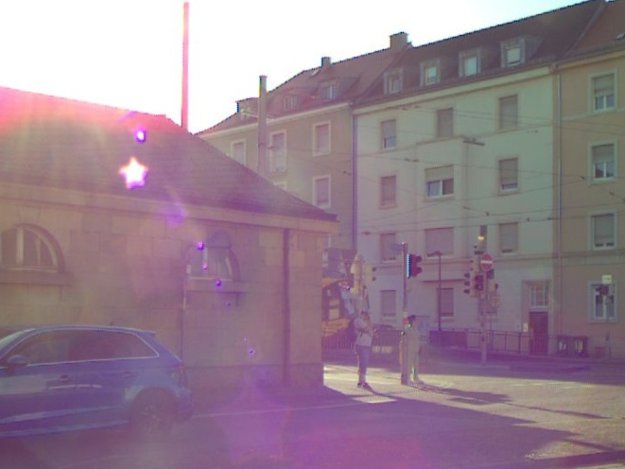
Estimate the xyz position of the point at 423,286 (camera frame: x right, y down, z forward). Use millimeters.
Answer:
(6369, 2945, 55245)

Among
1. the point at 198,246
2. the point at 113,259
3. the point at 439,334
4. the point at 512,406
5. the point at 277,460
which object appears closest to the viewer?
the point at 277,460

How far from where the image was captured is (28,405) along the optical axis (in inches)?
395

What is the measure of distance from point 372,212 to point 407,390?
130 ft

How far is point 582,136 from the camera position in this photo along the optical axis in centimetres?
4919

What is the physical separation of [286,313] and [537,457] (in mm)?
11457

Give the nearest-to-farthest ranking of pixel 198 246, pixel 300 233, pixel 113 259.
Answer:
pixel 113 259 < pixel 198 246 < pixel 300 233

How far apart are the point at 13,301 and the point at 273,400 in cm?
485

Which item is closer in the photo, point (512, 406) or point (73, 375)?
point (73, 375)

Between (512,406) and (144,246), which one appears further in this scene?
(144,246)

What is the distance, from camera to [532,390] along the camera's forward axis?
1902 cm

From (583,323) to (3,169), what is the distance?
38428mm

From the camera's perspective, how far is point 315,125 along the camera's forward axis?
62176 millimetres

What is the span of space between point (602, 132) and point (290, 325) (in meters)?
32.2

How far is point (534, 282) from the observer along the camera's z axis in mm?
52169

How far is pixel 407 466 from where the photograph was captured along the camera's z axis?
331 inches

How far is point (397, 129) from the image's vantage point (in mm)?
57278

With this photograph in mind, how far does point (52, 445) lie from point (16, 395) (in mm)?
665

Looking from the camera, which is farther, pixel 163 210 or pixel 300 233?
pixel 300 233

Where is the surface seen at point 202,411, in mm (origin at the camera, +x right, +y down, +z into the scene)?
(-1427, 2200, 11822)

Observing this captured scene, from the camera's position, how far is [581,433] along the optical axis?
35.4 feet

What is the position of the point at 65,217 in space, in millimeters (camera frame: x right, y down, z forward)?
(-4448, -296, 16519)

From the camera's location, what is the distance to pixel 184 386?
37.9 ft
